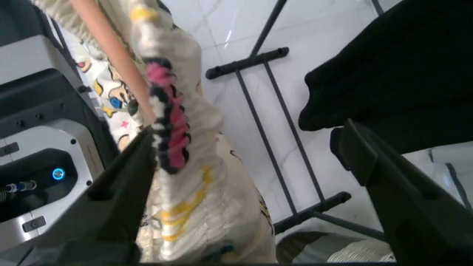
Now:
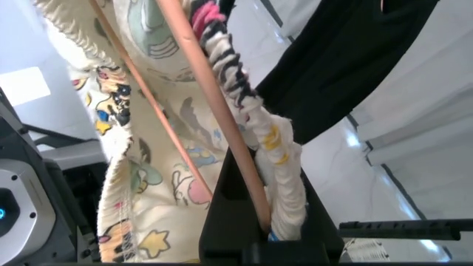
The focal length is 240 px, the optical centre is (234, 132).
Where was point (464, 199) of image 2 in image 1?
out of view
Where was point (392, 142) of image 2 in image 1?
[471, 142]
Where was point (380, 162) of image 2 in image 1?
[445, 162]
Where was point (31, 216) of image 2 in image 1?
[87, 183]
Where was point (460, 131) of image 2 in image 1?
out of view
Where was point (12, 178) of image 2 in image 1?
[72, 142]
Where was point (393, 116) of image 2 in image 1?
out of view
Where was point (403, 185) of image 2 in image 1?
[468, 190]
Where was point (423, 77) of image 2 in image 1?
out of view
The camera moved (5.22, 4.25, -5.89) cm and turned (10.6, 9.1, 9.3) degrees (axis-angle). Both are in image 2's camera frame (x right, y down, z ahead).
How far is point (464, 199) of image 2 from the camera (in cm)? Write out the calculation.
In image 1: out of view, so can't triangulate
Depth ~ 111.9 cm
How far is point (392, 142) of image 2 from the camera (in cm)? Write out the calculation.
In image 1: (471, 142)
Lens distortion: too large to triangulate
Depth ~ 124.6 cm
